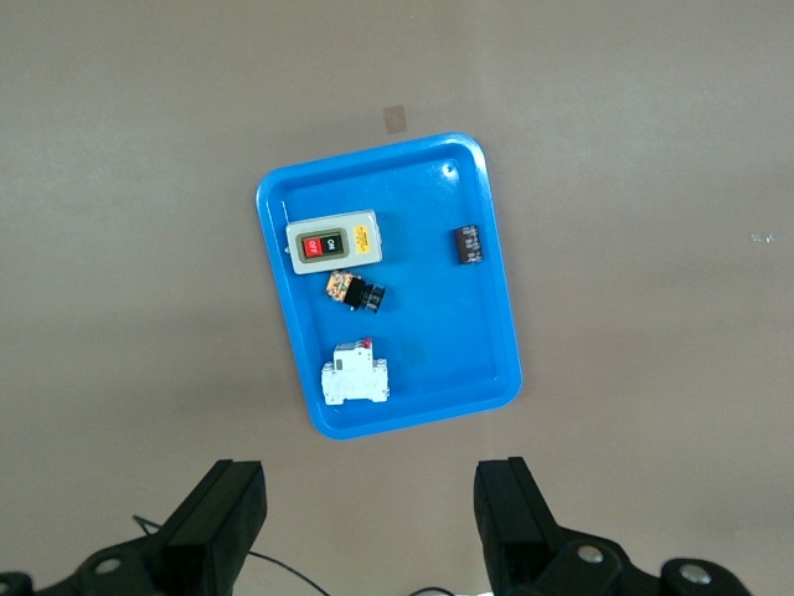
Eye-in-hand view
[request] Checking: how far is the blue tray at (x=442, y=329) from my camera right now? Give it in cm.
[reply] 60.3
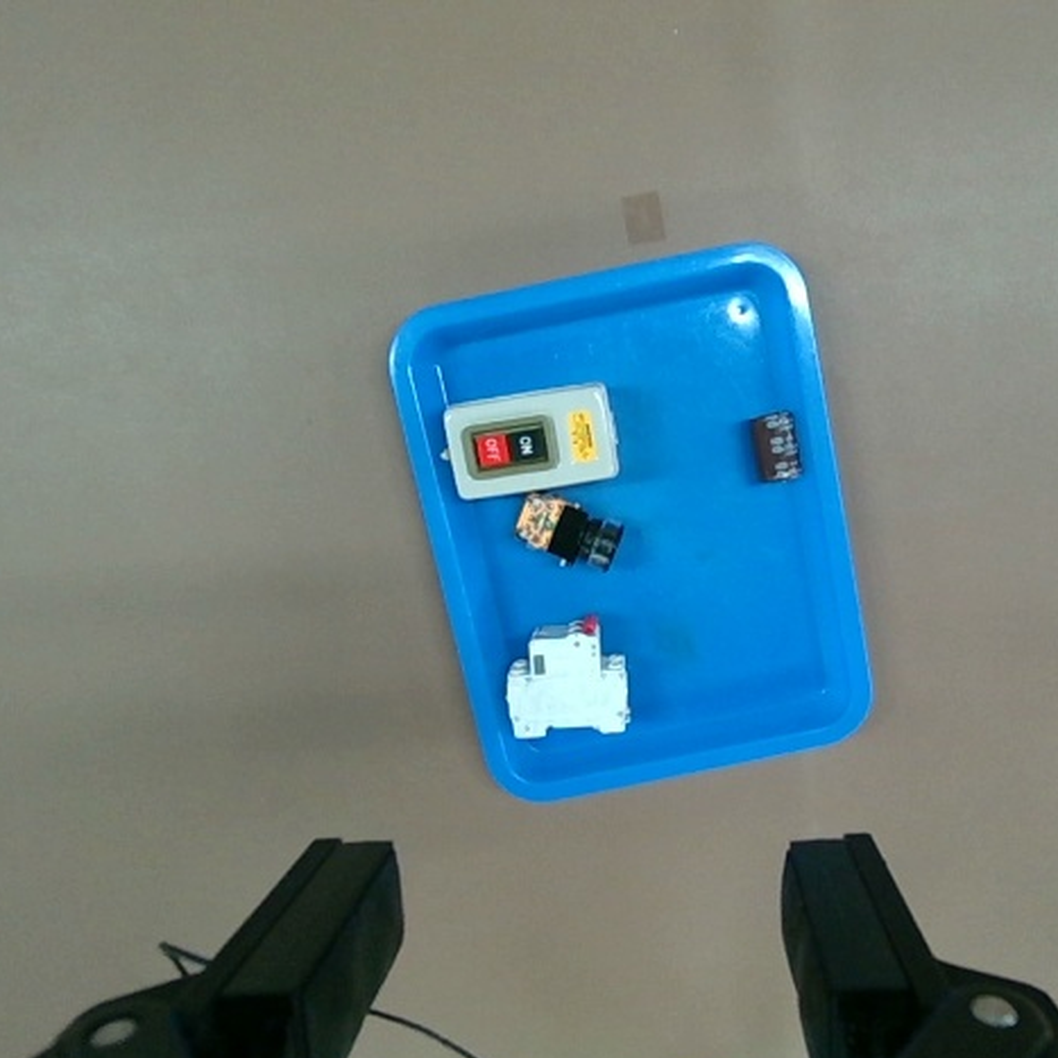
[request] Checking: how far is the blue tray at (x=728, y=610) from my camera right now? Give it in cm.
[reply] 60.5
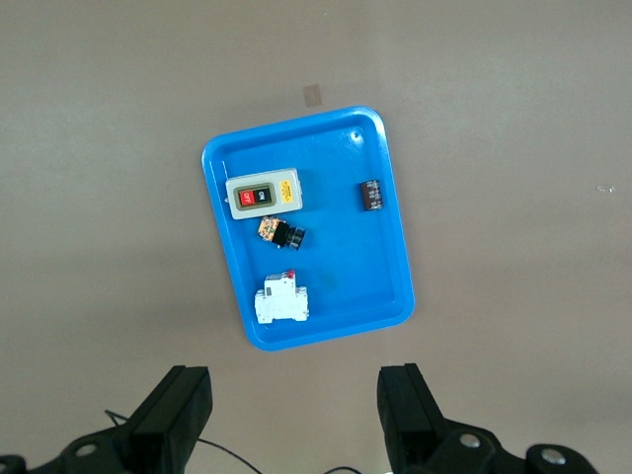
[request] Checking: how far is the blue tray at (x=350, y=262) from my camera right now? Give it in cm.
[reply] 60.1
